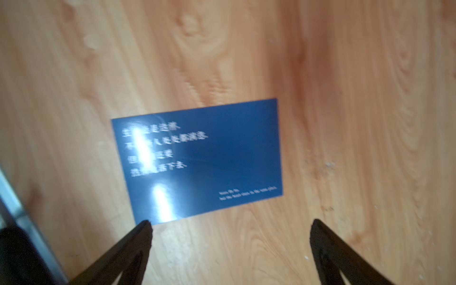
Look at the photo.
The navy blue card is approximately 0.09 m in width.
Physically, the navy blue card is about 0.14 m in length.
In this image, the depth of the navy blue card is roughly 0.14 m.
